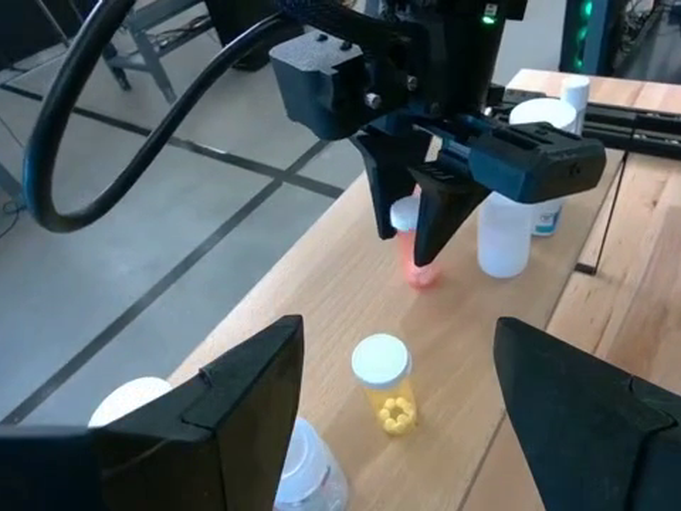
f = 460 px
1. Please report the up or down distance, in the wrist camera image, between the gripper's pointing line and the yellow bottle near 385,383.
Down 2.6 in.
2. if the hand moves 2 in straight ahead, does it still fall short of the yellow bottle near 385,383
Yes.
